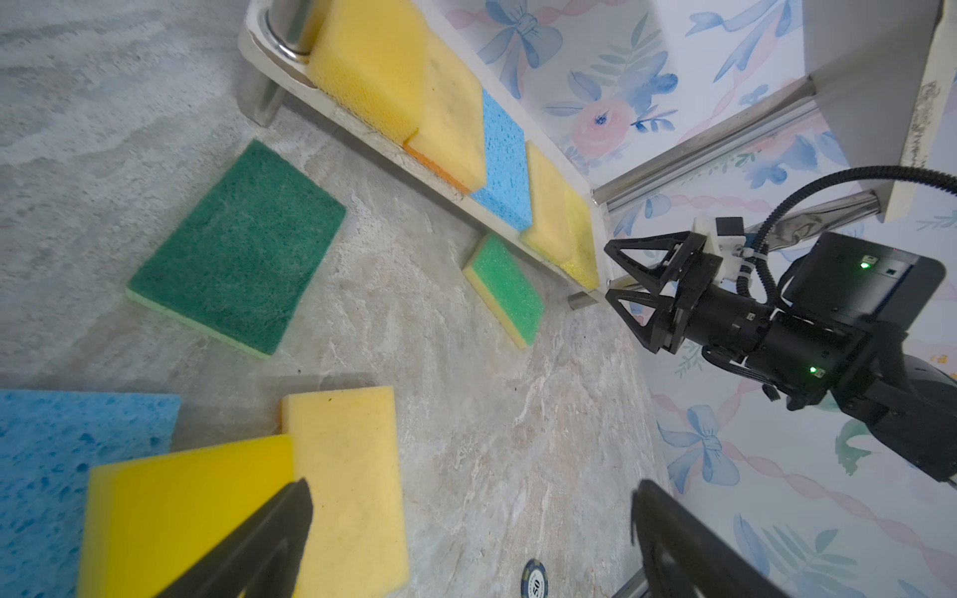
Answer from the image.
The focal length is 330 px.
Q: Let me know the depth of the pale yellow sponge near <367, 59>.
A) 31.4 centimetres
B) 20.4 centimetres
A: B) 20.4 centimetres
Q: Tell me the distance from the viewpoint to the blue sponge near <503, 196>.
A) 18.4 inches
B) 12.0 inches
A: B) 12.0 inches
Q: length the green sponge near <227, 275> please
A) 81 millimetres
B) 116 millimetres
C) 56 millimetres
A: B) 116 millimetres
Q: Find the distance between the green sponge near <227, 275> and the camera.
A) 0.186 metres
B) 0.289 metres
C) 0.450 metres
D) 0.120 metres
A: A) 0.186 metres
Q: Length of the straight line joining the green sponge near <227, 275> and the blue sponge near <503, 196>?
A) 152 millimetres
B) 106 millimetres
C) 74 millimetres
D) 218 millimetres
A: D) 218 millimetres
